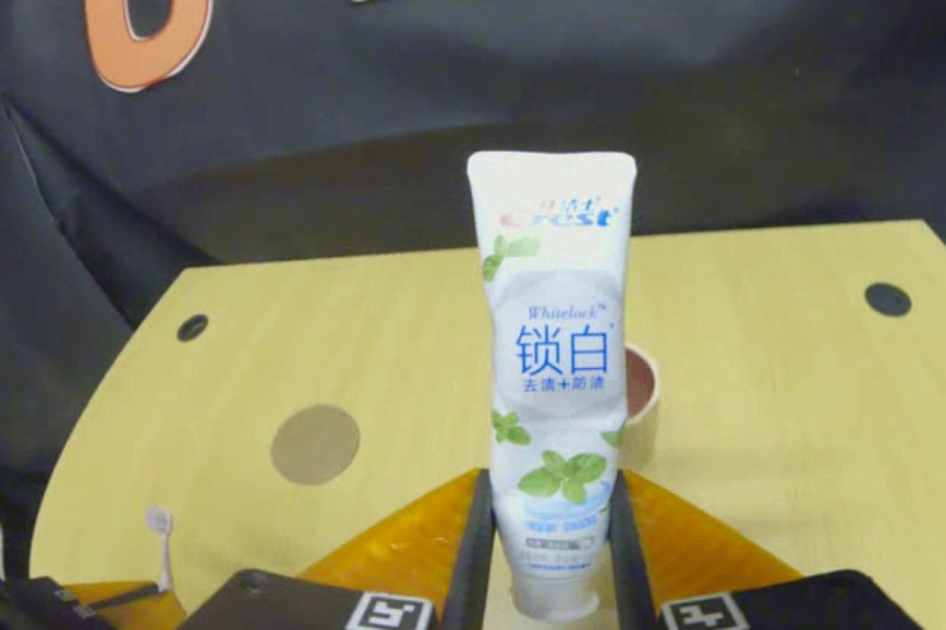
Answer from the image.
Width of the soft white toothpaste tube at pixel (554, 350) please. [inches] 1.3 in
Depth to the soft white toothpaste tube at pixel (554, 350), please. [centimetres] 11.7 cm
